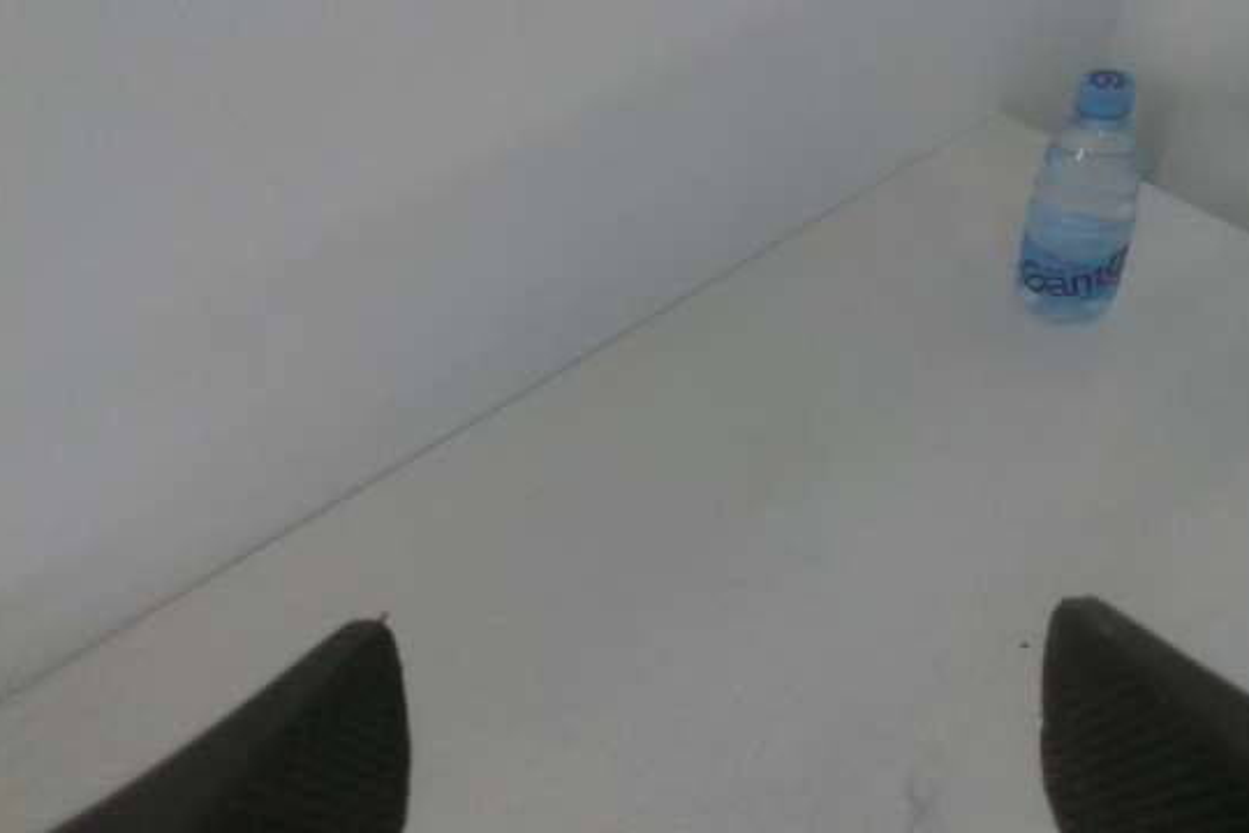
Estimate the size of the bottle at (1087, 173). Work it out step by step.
Actual size ≈ 16.1 cm
Edge pixels: (1062, 320), (1106, 69)
Size in the image = √((1106 - 1062)² + (320 - 69)²) = 255 px
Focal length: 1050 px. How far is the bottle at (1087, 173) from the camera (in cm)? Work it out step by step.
Distance from the camera = focal length × actual size / size in the image = 1050 × 16.1 / 255 = 66.3 cm
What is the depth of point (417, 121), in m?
0.557
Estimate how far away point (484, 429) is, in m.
0.710
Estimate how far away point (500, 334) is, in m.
0.680
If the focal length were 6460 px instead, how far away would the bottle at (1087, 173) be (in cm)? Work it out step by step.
Distance from the camera = focal length × actual size / size in the image = 6460 × 16.1 / 255 = 407.9 cm
